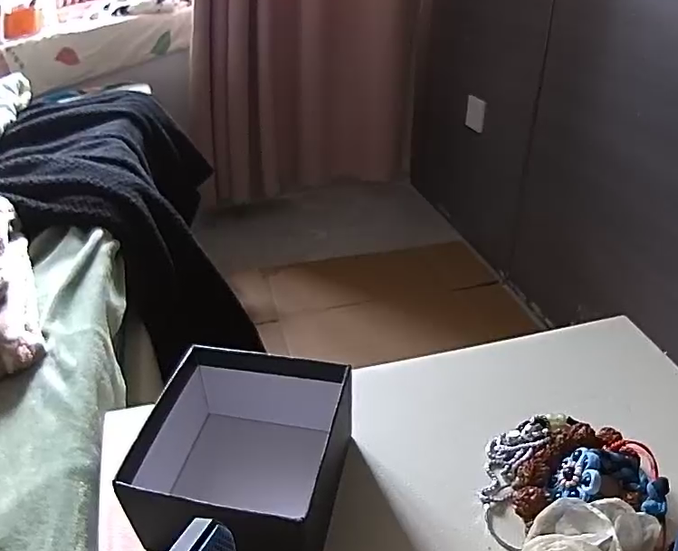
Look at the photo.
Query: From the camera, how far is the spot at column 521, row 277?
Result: about 1.272 m
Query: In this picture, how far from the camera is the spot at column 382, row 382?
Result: about 0.396 m
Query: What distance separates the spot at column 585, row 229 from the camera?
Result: about 1.012 m
